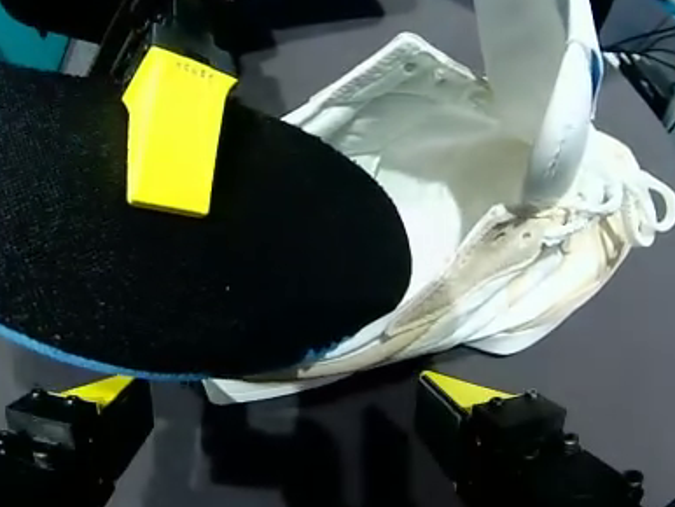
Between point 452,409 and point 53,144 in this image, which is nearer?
point 53,144

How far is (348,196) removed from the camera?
123mm

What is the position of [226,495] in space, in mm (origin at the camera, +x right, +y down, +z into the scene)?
(-53, 123, 151)

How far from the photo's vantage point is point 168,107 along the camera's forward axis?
7.6 cm

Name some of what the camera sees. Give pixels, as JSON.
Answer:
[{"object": "shoe", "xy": [453, 229]}]

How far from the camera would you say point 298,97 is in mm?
252

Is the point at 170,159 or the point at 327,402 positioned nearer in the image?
the point at 170,159

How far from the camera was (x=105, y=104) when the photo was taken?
0.08m

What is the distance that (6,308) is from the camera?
44 mm

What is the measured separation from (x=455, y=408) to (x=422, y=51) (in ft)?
0.35

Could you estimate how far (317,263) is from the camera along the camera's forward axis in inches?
4.01

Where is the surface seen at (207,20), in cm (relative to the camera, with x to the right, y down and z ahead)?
(-3.9, -7.4, 9.5)

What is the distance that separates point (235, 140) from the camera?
0.332ft

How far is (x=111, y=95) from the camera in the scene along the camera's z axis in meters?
0.08

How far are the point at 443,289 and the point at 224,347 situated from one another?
64 mm

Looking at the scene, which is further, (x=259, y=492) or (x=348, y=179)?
(x=259, y=492)

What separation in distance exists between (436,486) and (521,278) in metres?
0.11

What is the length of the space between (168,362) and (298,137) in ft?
0.28
